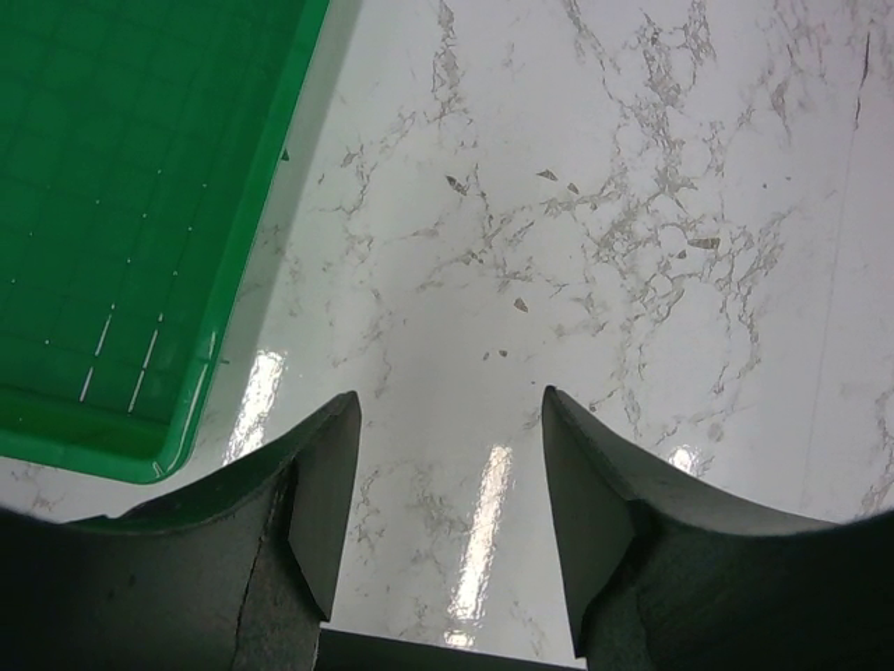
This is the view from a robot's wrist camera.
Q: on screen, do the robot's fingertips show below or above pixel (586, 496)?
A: above
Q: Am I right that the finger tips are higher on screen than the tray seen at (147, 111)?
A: no
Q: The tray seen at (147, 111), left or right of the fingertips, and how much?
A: left by 17.8 centimetres
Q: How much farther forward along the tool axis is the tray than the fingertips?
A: 22.4 centimetres
